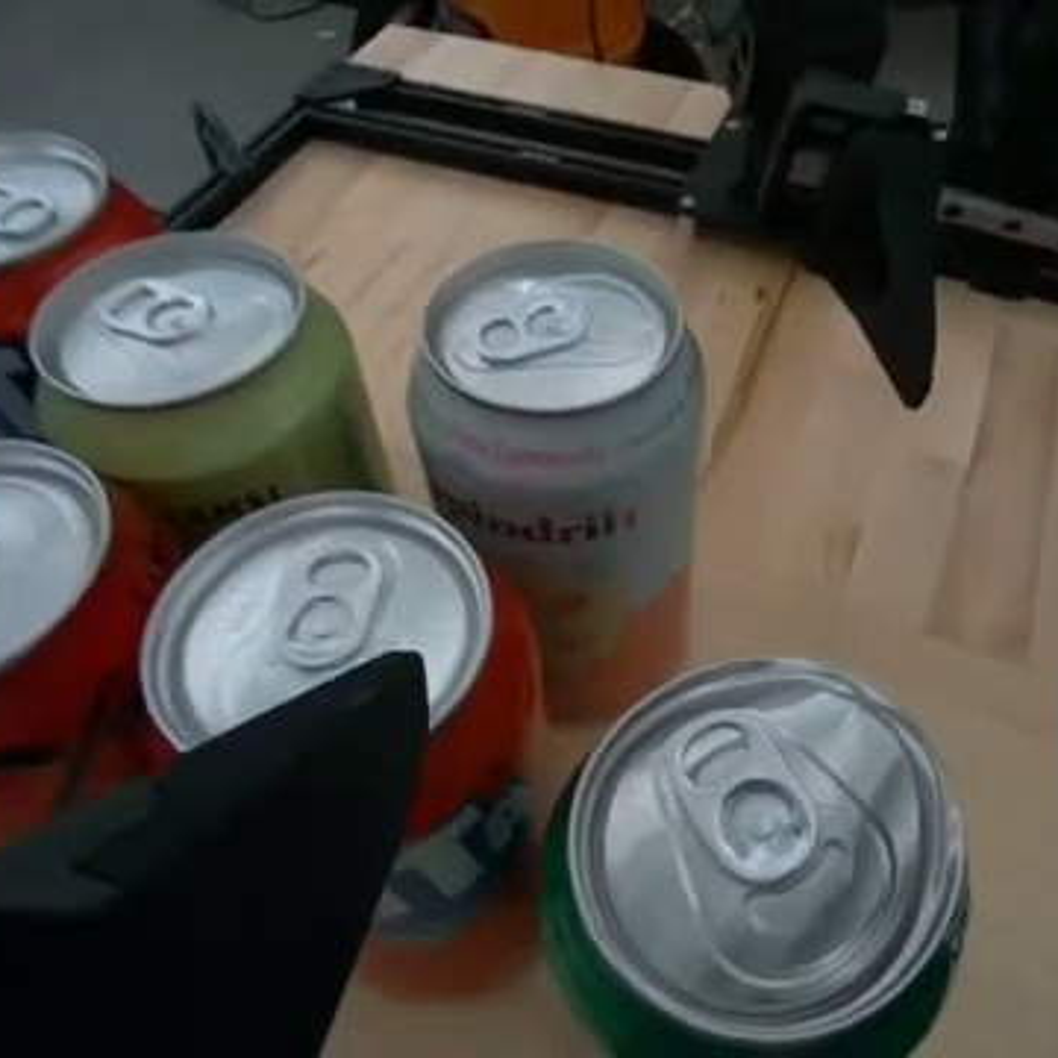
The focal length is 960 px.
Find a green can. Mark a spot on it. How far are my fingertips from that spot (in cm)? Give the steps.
Where the fingertips would meet: at (758, 703), depth ≈ 11.0 cm
Green can: at (204, 398), depth ≈ 18.5 cm
Ahead = object depth − fingertip depth = 18.5 − 11.0 = 7.5 cm
Right of the fingertips ≈ -10.1 cm
Down from the fingertips ≈ -4.6 cm
Distance = √(ahead² + right² + down²) = √(7.5² + (-10.1)² + (-4.6)²) = 13.4 cm
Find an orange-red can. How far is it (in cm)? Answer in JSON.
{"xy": [342, 577], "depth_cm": 15.8}
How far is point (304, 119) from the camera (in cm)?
70.6
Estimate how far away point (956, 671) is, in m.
0.29
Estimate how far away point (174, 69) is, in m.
2.35
